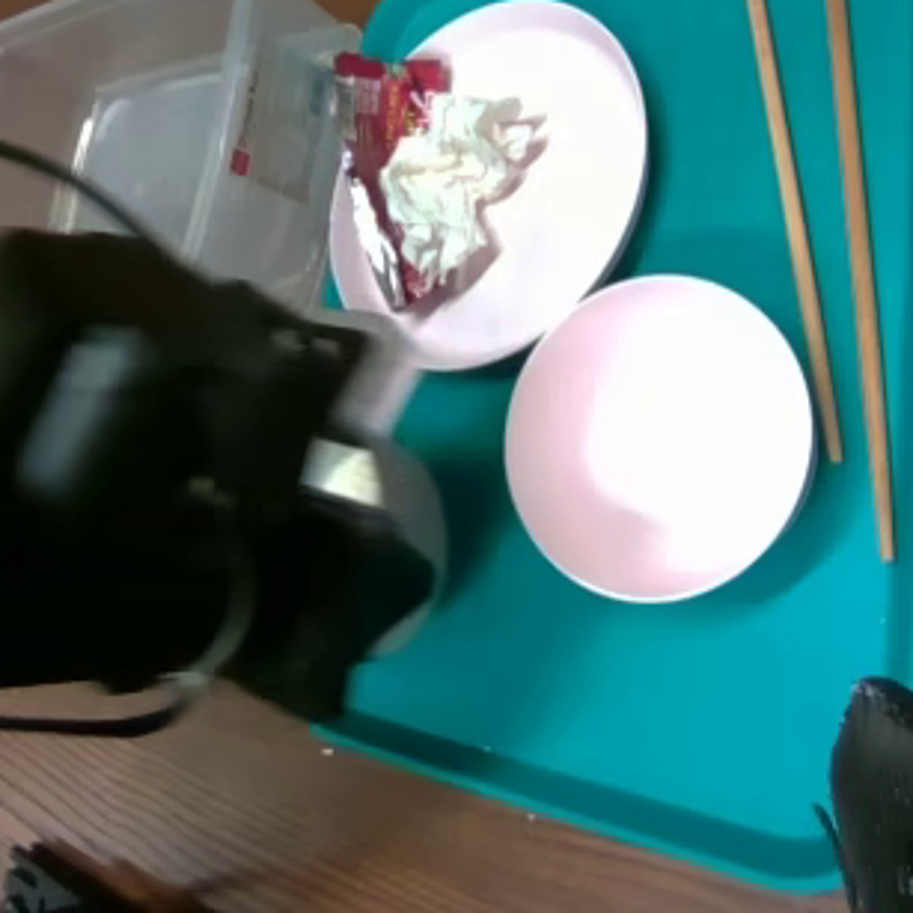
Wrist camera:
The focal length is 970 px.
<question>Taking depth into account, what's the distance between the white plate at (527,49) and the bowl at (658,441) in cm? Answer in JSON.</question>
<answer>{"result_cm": 20.6}</answer>
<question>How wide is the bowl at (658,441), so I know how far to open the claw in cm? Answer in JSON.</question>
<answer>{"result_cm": 11.6}</answer>
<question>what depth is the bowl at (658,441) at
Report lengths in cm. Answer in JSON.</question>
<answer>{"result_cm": 38.4}</answer>
